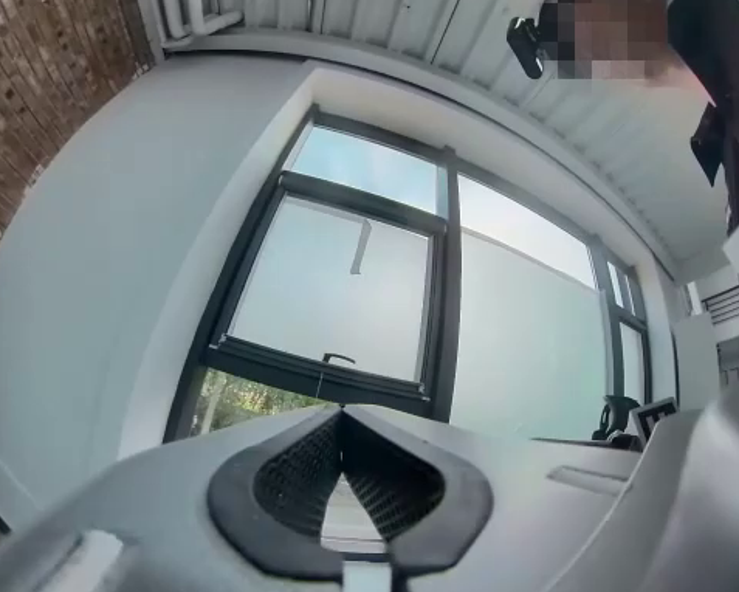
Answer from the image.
The spot at pixel column 487, row 324 is less than 700 mm from camera, true? (Y/N)
N
How long would a straight line from the spot at pixel column 468, row 165 to the spot at pixel column 360, row 306 be?
approximately 1298 mm
Find the distance between the spot at pixel column 360, row 306 and the camera.
approximately 962 mm
Report the depth value at the spot at pixel column 443, row 121.
approximately 1216 mm
